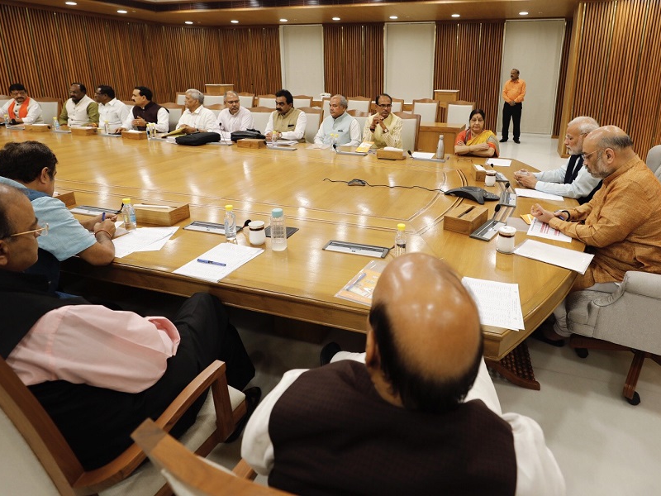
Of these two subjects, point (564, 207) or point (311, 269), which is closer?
point (311, 269)

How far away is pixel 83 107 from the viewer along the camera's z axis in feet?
20.7

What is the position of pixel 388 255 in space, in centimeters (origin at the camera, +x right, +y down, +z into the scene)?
(26, 3, 193)

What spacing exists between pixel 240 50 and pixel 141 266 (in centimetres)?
1116

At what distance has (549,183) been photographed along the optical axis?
9.93 ft

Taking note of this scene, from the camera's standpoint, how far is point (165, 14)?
9.64 m

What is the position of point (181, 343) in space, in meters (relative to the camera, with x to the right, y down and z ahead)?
(-0.48, 0.31, 1.46)

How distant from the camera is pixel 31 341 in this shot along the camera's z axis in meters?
1.05

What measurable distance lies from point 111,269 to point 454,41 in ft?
32.1

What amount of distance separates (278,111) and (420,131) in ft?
5.72

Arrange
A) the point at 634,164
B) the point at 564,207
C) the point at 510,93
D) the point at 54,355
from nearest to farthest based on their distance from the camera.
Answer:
1. the point at 54,355
2. the point at 634,164
3. the point at 564,207
4. the point at 510,93

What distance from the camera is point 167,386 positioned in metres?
1.28

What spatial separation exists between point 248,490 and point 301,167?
3219 mm

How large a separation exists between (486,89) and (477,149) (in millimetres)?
6820

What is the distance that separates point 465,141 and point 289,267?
320 cm

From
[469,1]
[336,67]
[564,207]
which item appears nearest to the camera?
[564,207]

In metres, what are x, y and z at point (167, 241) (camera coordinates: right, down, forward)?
(-0.77, -0.03, 2.12)

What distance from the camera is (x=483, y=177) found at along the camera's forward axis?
3.13m

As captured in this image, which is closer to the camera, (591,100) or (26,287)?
(26,287)

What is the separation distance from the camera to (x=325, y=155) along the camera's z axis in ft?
13.7

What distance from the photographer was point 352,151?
4300 mm

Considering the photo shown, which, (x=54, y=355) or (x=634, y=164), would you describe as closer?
(x=54, y=355)

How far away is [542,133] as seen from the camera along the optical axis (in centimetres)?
978
